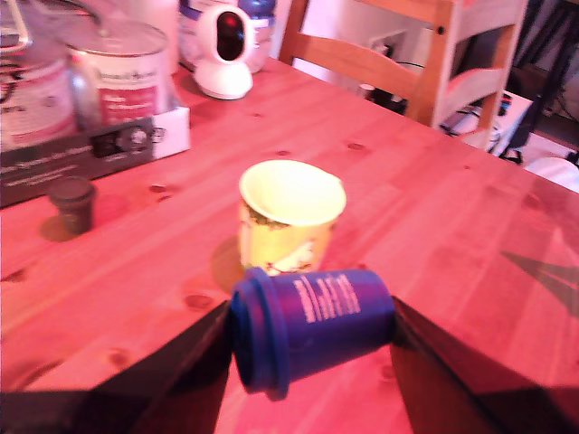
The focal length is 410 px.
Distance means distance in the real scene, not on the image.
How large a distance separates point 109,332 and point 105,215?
0.13 metres

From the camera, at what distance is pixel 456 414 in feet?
0.26

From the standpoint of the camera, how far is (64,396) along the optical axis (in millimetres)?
56

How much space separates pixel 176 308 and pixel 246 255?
0.220ft

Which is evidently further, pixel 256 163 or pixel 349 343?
pixel 256 163

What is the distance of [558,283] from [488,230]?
0.09 metres

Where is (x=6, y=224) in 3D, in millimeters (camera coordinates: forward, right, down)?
(345, -240, 4)

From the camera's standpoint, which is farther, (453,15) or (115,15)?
(453,15)

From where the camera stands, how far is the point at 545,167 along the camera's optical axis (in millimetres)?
1693

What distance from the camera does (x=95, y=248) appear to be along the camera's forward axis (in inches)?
13.45

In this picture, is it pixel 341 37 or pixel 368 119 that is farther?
pixel 341 37

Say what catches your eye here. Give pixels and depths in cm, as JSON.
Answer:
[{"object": "blue-purple coffee capsule", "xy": [313, 326], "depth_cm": 10.8}, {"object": "wooden chair", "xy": [437, 65], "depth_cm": 65.5}]

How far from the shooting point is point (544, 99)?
248.7cm

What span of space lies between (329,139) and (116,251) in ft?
1.06

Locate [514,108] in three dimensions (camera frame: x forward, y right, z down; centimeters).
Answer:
(179.9, 97.2, -49.4)

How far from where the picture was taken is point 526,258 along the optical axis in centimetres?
42.6

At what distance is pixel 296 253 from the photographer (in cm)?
30.9

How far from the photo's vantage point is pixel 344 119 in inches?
24.05
